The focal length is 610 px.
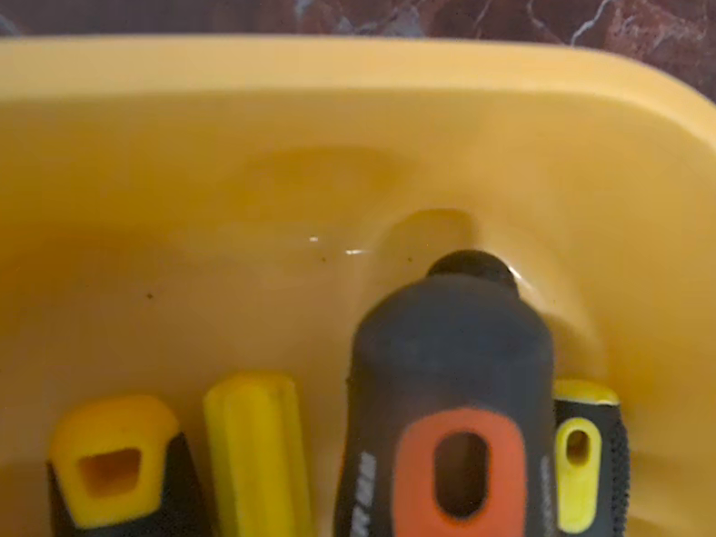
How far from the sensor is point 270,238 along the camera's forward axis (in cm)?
13.5

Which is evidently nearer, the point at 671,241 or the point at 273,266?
the point at 671,241

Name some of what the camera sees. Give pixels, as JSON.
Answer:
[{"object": "yellow storage box", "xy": [142, 124]}]

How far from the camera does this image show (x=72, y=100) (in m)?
0.072

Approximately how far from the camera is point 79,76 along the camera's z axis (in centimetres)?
7.2

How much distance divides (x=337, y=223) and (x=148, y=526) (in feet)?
0.215

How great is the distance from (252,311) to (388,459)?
0.076 m

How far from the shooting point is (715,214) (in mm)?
96

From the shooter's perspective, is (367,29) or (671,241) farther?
(367,29)

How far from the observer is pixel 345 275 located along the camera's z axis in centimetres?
13.9

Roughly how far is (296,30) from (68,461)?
94 millimetres

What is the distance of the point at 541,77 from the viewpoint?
8.3cm

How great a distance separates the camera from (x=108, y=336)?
0.433ft

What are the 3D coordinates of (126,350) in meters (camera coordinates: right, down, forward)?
(-0.046, 0.017, 0.132)

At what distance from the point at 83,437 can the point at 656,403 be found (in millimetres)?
111

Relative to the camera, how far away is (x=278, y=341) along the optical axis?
137 mm

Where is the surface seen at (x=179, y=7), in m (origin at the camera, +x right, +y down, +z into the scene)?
(-0.035, -0.049, 0.141)

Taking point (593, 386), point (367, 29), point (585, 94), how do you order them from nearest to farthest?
point (585, 94) < point (593, 386) < point (367, 29)
